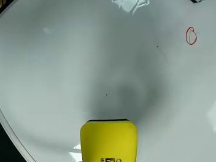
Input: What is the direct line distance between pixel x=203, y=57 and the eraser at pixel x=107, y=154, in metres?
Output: 0.217 metres
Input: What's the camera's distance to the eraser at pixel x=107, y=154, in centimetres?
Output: 8.8 centimetres
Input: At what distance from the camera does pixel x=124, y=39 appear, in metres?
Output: 0.181 metres
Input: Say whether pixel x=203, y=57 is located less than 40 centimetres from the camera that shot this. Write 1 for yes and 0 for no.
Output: 1
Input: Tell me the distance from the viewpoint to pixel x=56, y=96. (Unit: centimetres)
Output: 17.1 centimetres
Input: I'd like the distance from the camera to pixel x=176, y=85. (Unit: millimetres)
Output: 173 millimetres
